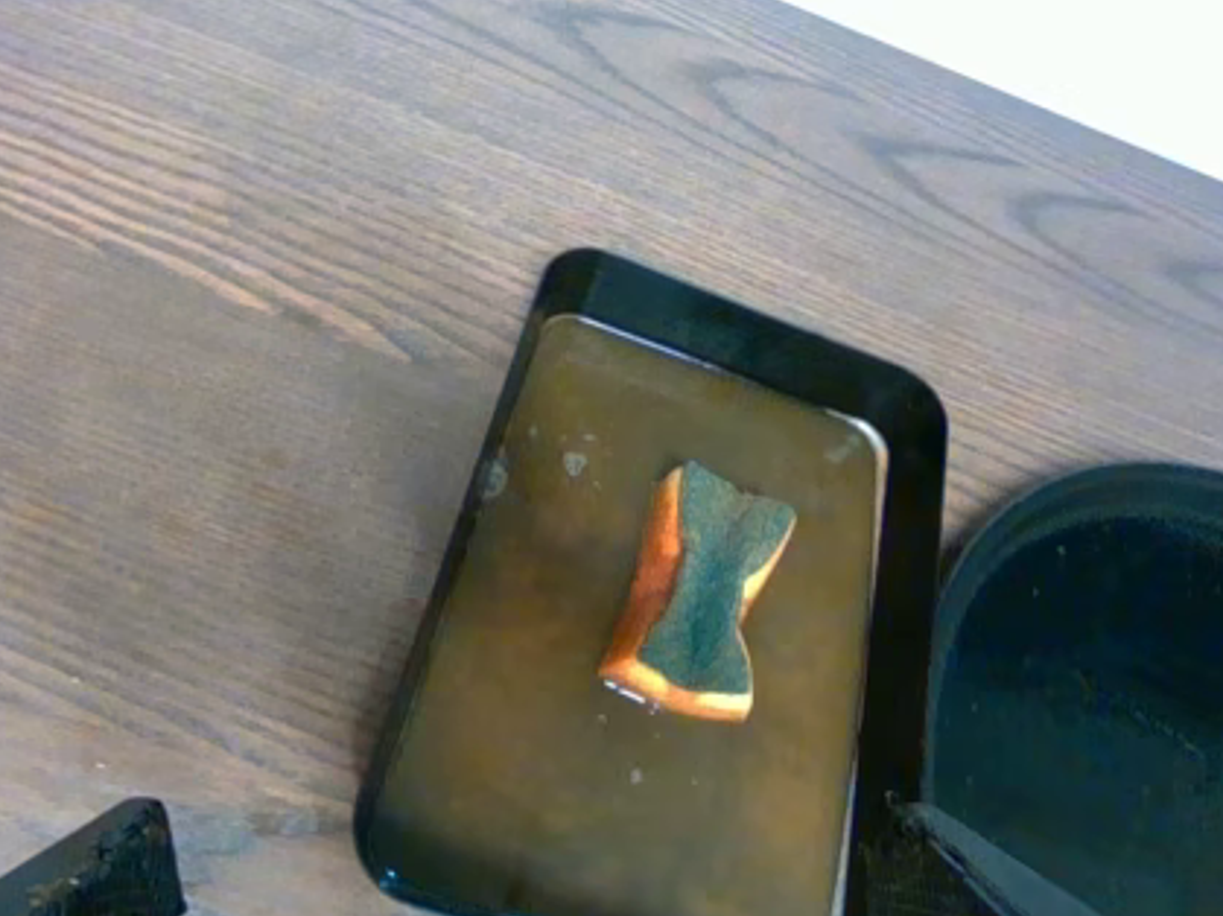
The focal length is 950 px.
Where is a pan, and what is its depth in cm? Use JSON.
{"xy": [521, 780], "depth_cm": 33.9}
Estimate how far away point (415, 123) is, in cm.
46.7
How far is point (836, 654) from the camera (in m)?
0.39
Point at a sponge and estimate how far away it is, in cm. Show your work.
Position in the image: (699, 593)
Opposite edges: (669, 709), (737, 489)
Apparent size = √((737 - 669)² + (709 - 489)²) = 230 px
Actual size ≈ 9.2 cm
Distance from the camera = focal length × actual size / apparent size = 950 × 9.2 / 230 = 38.0 cm
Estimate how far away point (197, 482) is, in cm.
36.2
